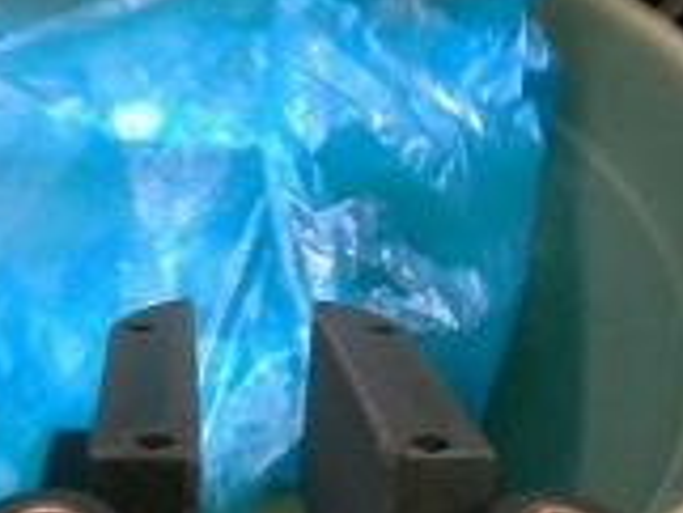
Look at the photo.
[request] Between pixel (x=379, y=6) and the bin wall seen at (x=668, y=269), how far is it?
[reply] 0.083m
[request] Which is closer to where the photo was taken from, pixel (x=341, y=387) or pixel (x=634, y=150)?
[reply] pixel (x=341, y=387)
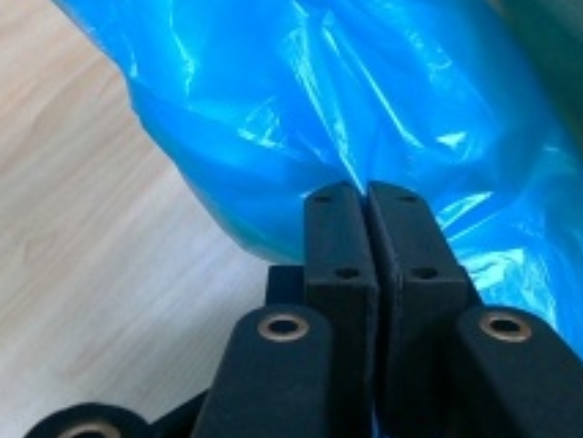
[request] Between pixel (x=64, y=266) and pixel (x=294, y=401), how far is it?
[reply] 0.248m
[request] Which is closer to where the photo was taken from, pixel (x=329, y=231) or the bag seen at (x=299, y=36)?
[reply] pixel (x=329, y=231)
